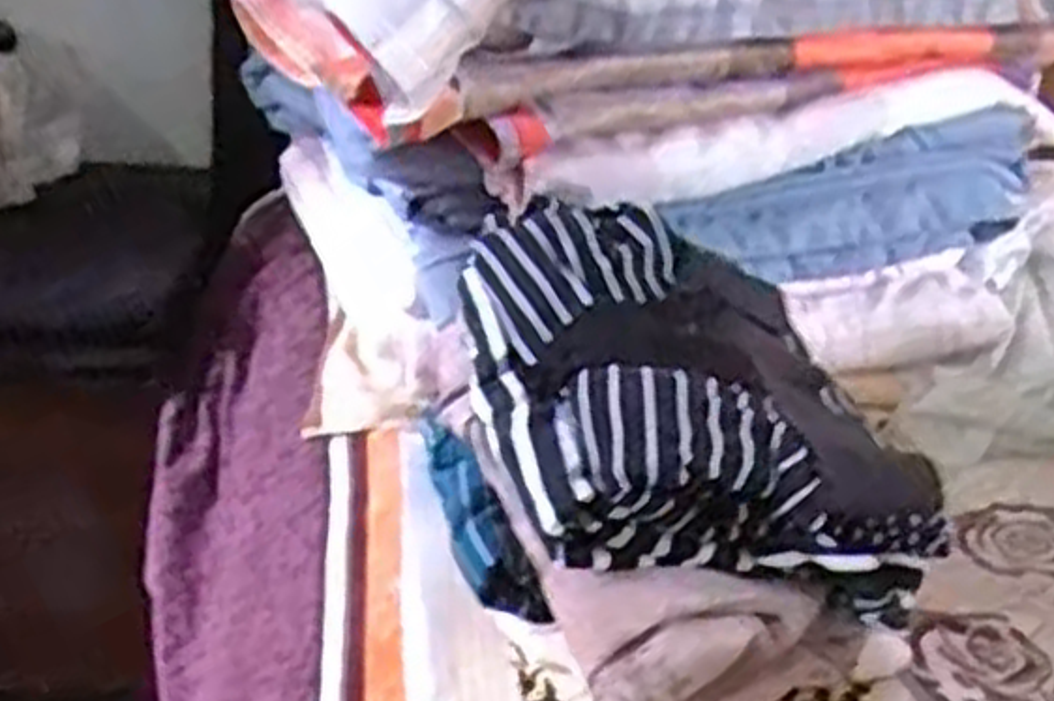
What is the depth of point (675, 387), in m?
0.69
